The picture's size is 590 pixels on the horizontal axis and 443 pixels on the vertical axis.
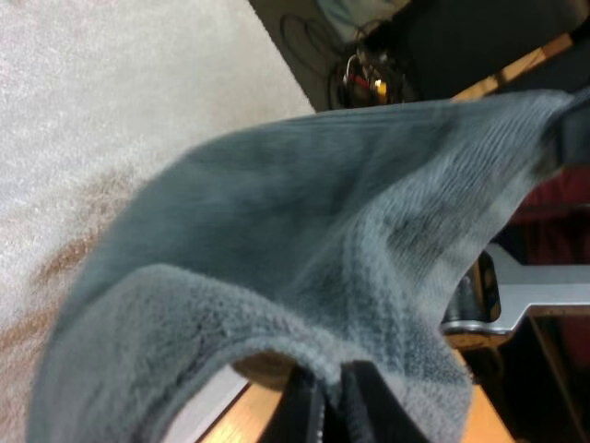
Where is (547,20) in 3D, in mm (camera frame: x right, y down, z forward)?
(523, -460, 1234)

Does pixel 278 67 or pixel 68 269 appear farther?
pixel 278 67

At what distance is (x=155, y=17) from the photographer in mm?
541

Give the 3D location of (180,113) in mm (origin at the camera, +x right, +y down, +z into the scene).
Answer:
(-117, -109, 521)

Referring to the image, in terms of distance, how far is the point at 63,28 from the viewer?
0.465 metres

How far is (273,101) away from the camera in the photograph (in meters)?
0.623

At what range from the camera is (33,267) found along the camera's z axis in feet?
1.258

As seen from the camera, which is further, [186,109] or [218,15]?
[218,15]

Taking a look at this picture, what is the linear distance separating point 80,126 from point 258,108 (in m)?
0.207

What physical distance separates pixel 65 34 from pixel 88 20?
0.096ft

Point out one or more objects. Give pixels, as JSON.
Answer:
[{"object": "towel", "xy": [323, 248]}]

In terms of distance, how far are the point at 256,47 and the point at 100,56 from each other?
0.667 ft

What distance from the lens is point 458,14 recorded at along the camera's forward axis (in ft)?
4.318

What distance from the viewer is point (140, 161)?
473mm

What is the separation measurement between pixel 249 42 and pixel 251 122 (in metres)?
0.106

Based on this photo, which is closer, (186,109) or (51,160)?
(51,160)

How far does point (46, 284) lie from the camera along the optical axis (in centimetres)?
38.5

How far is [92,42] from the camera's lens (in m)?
0.480
